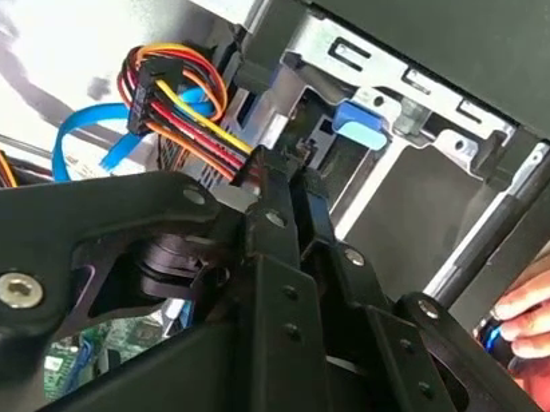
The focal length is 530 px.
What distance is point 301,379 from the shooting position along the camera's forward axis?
7.6 cm

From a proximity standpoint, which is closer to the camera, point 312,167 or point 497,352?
point 312,167

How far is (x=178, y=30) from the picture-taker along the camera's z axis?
0.962 feet

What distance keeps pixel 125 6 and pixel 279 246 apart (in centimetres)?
21.9

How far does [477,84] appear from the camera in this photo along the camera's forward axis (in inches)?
6.07

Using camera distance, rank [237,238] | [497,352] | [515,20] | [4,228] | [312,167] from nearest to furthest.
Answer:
[4,228] → [237,238] → [515,20] → [312,167] → [497,352]

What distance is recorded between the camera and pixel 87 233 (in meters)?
0.087

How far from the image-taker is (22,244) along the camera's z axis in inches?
3.04

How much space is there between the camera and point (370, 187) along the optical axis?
18.6 centimetres

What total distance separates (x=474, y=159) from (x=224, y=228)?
0.106 m

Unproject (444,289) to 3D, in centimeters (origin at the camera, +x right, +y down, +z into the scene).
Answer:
(6.3, 3.1, 20.0)

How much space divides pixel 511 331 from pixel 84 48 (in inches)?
15.09

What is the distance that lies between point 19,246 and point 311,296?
1.97 inches

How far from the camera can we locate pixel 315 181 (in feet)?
0.511

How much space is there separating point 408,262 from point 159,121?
0.129 m

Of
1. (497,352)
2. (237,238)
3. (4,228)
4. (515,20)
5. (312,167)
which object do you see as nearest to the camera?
(4,228)

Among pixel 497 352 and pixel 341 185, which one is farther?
pixel 497 352

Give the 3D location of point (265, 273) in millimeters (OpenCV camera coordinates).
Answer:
(-2, 12, 95)

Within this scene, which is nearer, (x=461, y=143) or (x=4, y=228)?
(x=4, y=228)

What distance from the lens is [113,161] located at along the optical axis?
0.254 metres

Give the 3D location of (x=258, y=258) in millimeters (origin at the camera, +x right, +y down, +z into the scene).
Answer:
(-3, 10, 100)

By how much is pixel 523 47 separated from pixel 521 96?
0.015 metres

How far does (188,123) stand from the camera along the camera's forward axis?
0.165 meters
